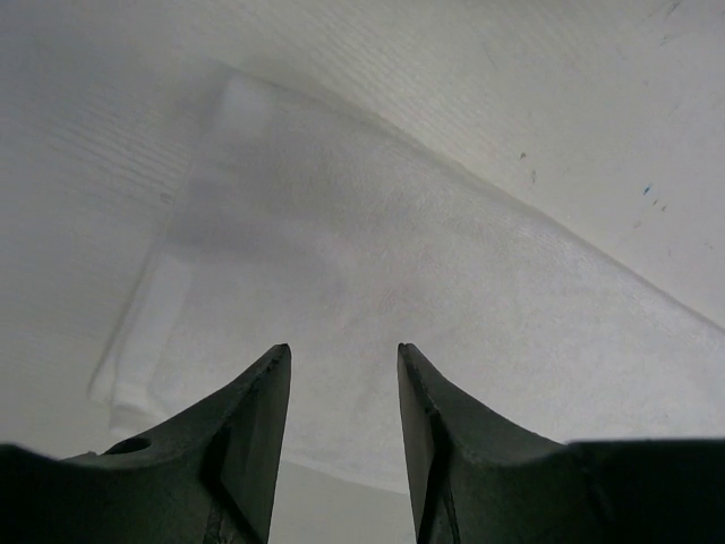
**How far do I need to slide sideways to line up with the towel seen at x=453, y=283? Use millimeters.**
51 mm to the right

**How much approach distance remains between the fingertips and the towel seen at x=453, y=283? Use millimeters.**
64 mm

